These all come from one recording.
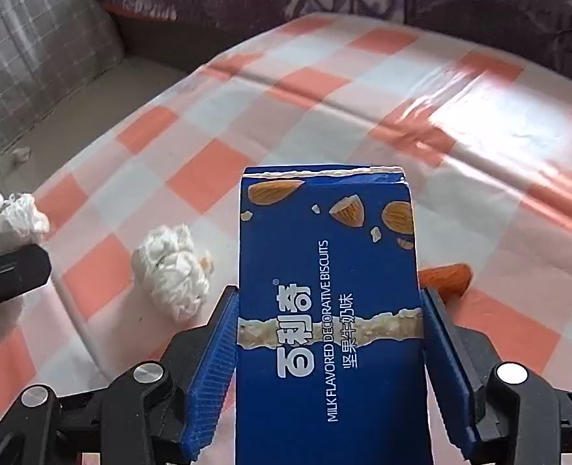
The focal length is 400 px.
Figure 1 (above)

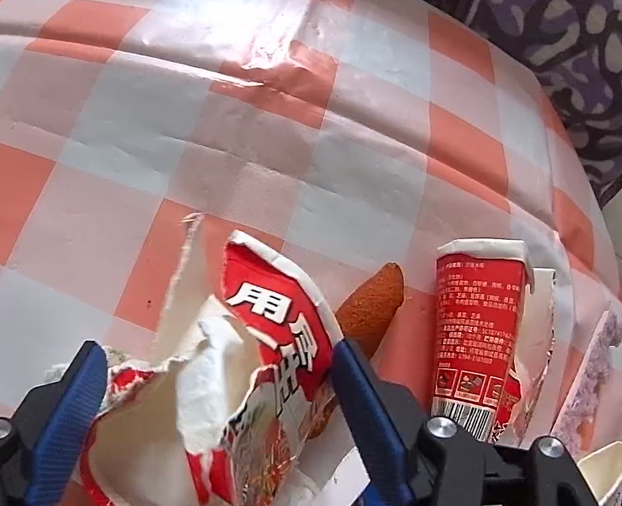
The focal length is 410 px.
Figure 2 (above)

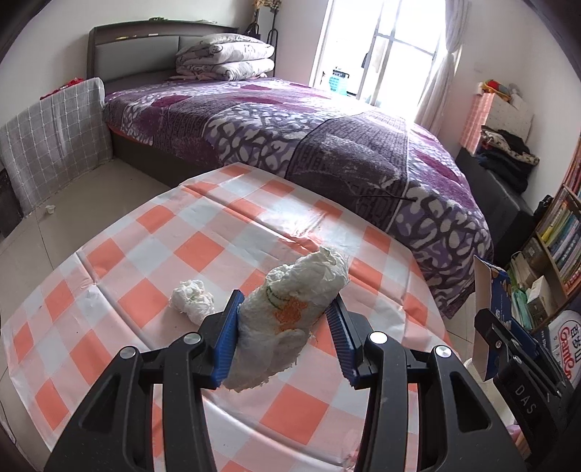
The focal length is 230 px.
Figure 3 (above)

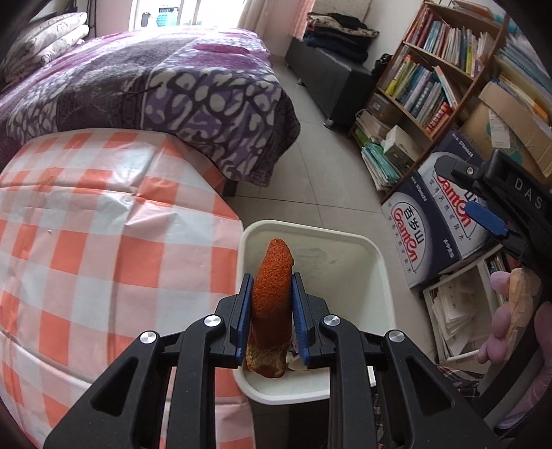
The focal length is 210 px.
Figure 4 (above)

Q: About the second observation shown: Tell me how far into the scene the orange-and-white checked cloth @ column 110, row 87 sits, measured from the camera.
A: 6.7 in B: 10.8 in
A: A: 6.7 in
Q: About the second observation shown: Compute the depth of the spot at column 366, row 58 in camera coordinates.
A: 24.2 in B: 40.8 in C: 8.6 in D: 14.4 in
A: C: 8.6 in
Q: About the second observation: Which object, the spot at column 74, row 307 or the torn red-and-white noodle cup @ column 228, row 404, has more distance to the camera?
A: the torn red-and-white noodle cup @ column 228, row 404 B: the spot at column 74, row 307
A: B: the spot at column 74, row 307
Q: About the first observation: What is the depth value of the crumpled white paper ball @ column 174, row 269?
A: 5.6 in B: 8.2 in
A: B: 8.2 in
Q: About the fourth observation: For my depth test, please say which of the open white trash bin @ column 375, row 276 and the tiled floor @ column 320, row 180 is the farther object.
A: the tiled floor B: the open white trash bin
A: A: the tiled floor
